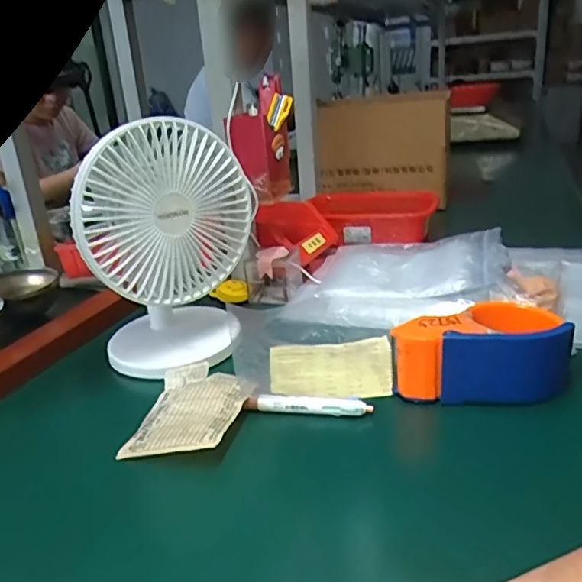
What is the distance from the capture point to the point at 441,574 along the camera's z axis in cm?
46.7

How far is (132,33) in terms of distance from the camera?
3.307ft

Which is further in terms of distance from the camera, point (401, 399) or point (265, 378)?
point (265, 378)

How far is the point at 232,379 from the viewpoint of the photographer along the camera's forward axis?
0.49 m

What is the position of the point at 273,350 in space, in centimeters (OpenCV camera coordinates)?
(-1.8, 6.0, 55.9)

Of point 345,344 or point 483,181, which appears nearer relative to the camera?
point 345,344

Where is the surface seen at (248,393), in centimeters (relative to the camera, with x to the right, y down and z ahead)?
(-3.5, 8.6, 47.1)

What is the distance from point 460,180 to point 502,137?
8.40 inches

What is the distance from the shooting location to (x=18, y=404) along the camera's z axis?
0.52 metres

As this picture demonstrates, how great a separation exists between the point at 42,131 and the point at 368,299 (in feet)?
4.46

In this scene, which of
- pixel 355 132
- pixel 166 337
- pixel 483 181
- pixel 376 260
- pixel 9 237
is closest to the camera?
pixel 166 337

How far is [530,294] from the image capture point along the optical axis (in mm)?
553

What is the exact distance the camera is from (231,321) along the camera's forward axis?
0.60m

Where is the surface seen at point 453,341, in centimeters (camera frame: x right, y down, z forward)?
(12.5, 3.9, 43.3)

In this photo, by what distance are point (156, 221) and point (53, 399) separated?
19.9 cm

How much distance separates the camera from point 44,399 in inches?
20.92

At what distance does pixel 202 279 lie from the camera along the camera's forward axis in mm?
541

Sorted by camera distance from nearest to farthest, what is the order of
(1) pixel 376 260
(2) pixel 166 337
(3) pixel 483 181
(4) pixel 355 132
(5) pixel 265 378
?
(5) pixel 265 378 < (2) pixel 166 337 < (1) pixel 376 260 < (4) pixel 355 132 < (3) pixel 483 181

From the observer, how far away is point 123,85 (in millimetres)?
1069

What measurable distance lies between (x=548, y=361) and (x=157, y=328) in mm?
380

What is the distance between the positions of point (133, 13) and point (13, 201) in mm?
427

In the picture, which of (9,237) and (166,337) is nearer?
(166,337)

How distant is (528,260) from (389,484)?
357 millimetres
